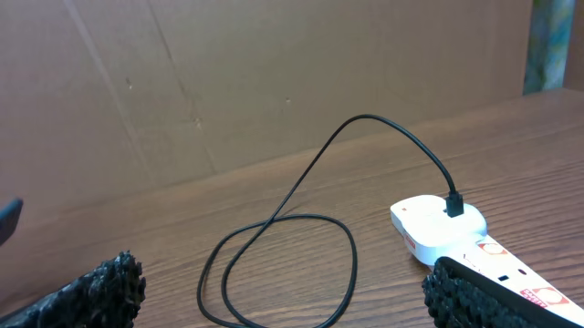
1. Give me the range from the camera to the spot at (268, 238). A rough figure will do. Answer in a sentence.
Measured from the camera, the spot at (268, 238) is 41 cm away.
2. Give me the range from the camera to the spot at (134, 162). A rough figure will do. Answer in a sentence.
Measured from the camera, the spot at (134, 162) is 64 cm away.
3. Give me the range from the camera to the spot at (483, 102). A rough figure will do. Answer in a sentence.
Measured from the camera, the spot at (483, 102) is 60 cm away.
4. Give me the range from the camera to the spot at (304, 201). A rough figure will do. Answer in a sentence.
Measured from the camera, the spot at (304, 201) is 47 cm away.
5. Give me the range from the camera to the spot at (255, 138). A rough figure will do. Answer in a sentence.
Measured from the camera, the spot at (255, 138) is 62 cm away.
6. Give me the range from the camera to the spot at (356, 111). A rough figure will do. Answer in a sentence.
Measured from the camera, the spot at (356, 111) is 61 cm away.
